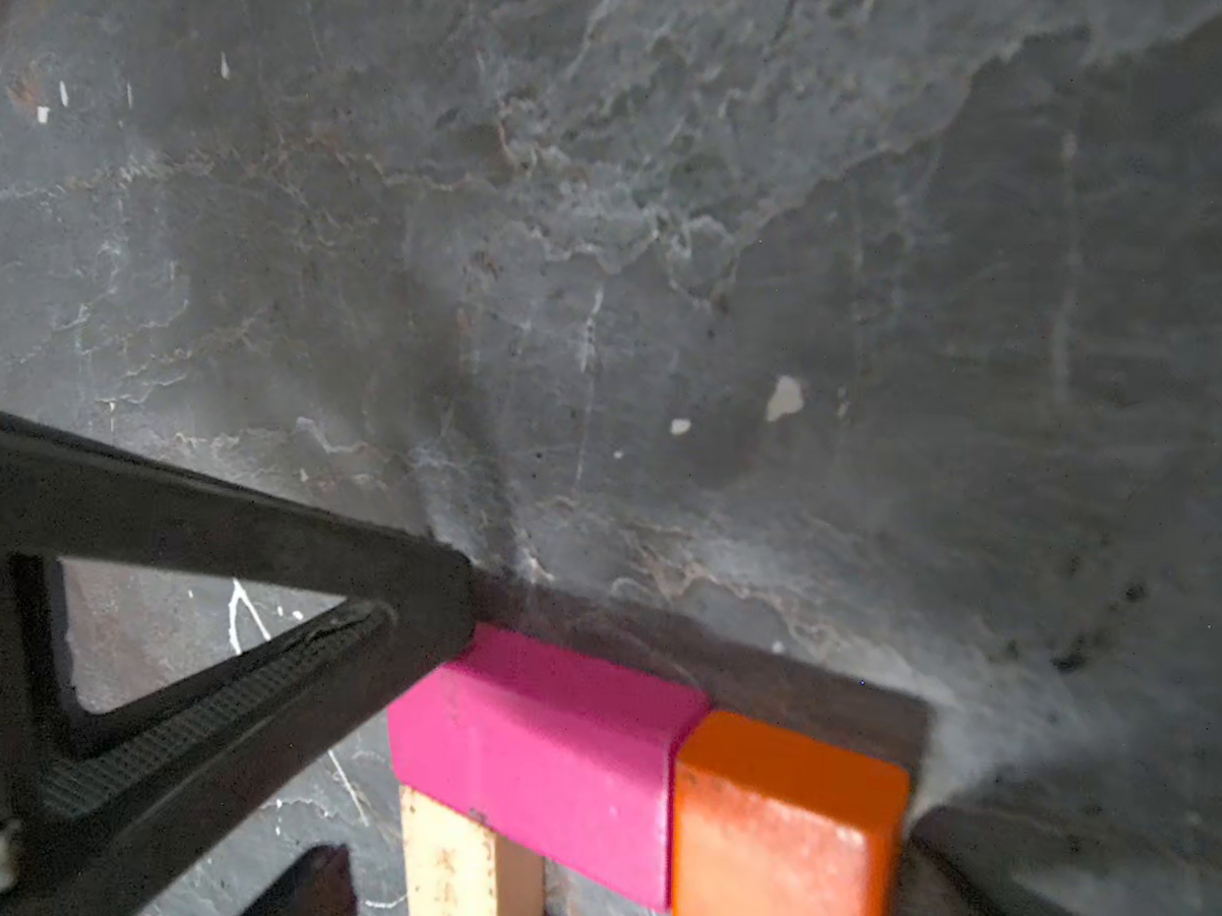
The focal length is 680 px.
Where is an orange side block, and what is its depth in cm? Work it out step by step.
Pixel: (789, 809)
Endpoints: (673, 905), (886, 911)
Apparent size = √((886 - 673)² + (911 - 905)²) = 213 px
Actual size ≈ 3.0 cm
Depth = focal length · actual size / apparent size = 680 · 3.0 / 213 = 9.6 cm
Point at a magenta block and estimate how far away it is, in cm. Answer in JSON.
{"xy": [539, 737], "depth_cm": 10.7}
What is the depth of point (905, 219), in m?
0.08
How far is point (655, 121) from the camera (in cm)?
9.4
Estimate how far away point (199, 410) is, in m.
0.17
